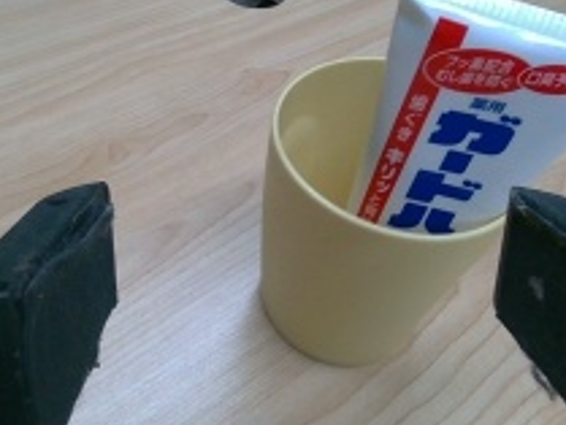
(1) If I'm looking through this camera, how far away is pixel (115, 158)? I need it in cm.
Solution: 30.6 cm.
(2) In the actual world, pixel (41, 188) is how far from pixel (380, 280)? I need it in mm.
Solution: Straight line: 183 mm.
